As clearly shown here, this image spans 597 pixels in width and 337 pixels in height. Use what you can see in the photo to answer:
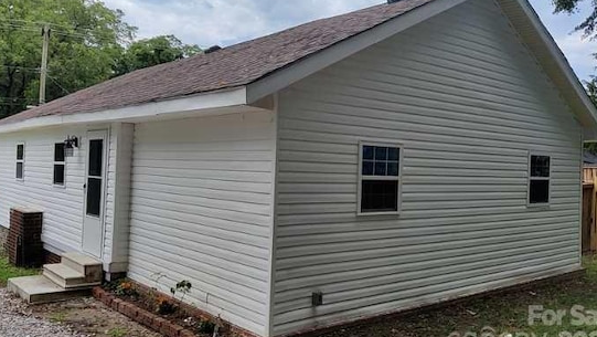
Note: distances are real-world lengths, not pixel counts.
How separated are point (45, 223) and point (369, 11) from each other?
6827 millimetres

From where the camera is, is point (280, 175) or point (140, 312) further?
point (140, 312)

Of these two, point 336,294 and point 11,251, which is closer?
point 336,294

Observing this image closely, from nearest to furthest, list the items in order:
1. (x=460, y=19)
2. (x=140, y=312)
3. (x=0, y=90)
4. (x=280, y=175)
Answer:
1. (x=280, y=175)
2. (x=140, y=312)
3. (x=460, y=19)
4. (x=0, y=90)

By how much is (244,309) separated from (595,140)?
24.6 ft

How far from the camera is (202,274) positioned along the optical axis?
5815 millimetres

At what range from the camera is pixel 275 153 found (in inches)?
195

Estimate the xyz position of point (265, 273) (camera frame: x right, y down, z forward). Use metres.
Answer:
(-0.32, 1.00, 4.97)

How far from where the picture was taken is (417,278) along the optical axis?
646cm

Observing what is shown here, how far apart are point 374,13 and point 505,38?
247 centimetres

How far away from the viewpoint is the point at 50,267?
25.5 ft

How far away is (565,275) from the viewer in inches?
352

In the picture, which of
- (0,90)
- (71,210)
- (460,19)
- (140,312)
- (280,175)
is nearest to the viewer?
(280,175)

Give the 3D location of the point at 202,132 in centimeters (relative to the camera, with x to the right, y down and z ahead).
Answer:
(-110, -42, 596)

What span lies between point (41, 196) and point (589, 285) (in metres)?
9.83

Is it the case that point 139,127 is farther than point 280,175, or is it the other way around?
point 139,127

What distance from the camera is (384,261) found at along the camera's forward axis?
19.8 feet

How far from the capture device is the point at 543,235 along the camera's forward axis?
8.66 meters

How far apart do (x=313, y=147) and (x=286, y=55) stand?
3.19 ft

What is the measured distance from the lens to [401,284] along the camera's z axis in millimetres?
6254

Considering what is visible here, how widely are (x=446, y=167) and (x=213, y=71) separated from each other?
324 cm

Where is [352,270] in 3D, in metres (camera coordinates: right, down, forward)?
(0.59, 1.11, 5.69)

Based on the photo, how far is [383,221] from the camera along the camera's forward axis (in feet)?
19.8
